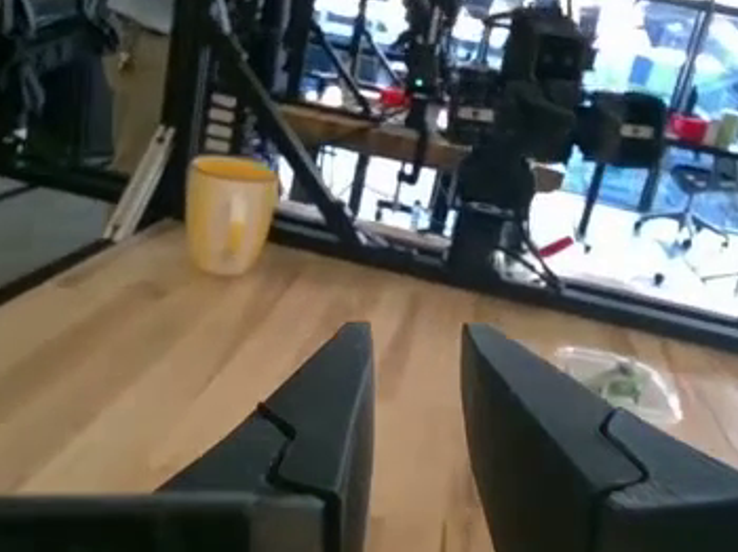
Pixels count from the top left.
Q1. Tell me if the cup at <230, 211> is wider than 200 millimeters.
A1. Nope.

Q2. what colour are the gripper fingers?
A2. They're dark grey, close to black.

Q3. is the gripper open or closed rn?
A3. It's open, with a gap between the fingers.

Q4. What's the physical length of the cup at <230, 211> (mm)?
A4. Approx. 118 millimeters.

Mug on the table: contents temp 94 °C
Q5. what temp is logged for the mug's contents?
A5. It's logged at 94 °C.

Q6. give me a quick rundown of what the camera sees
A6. A wooden tabletop with a mug toward the back left and a clear plastic container with something green in it on the right. Dark gripper fingers are in the foreground, and a black robot arm is mounted on the frame at the table's far edge. Behind that there's a bright room with big windows and an office chair.

